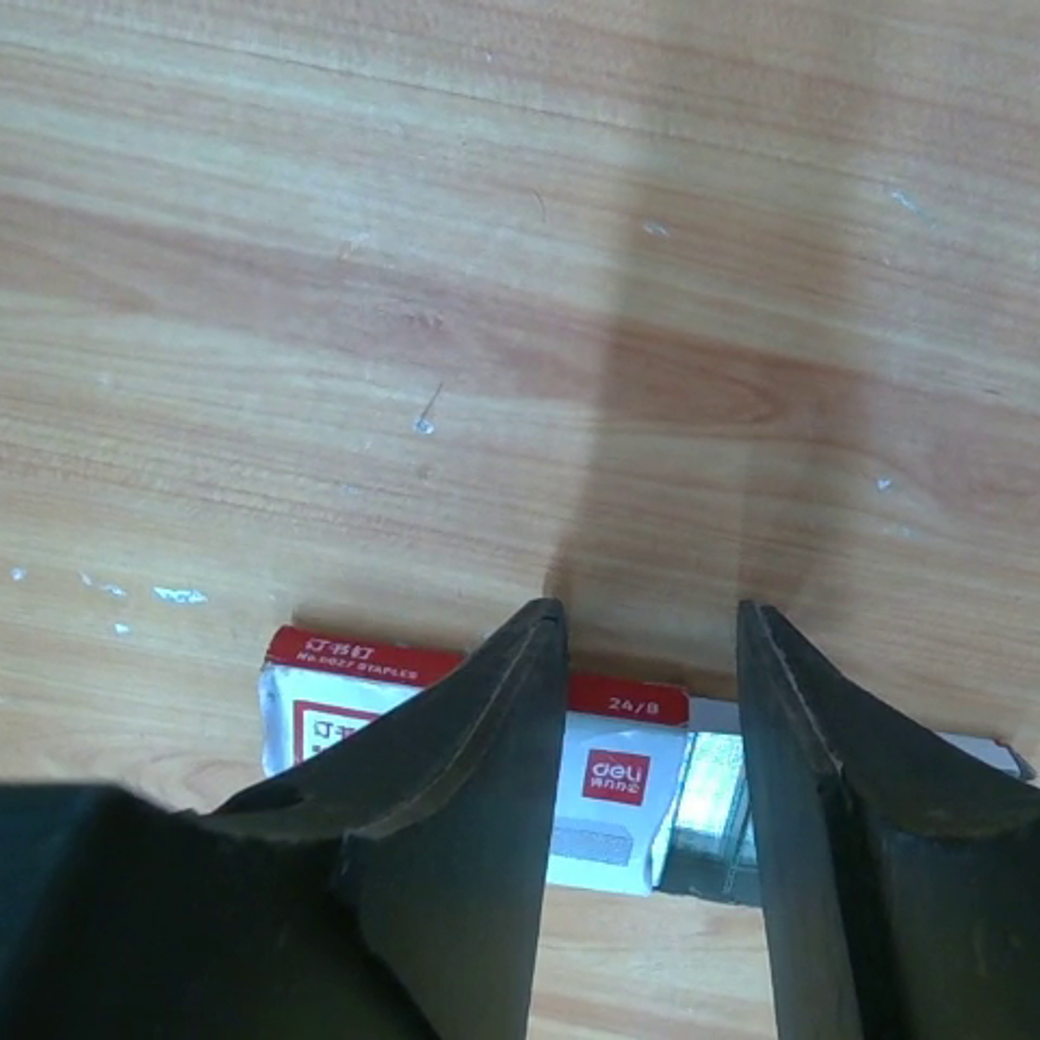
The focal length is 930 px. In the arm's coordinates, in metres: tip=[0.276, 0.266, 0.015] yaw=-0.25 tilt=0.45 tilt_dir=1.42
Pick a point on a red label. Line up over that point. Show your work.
Red label: at (612, 770)
Spot straight below the gripper: (622, 618)
Error right in the picture ≈ -0.001 m
Error up in the picture ≈ -0.022 m
Picture right, in the arm's axes = (cos(yaw), sin(yaw)) = (cos(-0.25), sin(-0.25)) = (0.969, -0.247)
Picture up, in the arm's axes = (-sin(yaw), cos(yaw)) = (0.247, 0.969)
Move = error right × picture right + error up × picture up = -0.001 × (0.969, -0.247) + (-0.022) × (0.247, 0.969) = (-0.006, -0.021) m
New position = tip + move = (0.276, 0.266) + (-0.006, -0.021) = (0.270, 0.245) m
Distance to move = √((-0.006)² + (-0.021)²) = 0.022 m
Lined up already (within 0.02 m)? 0.022 ≥ 0.02, so no
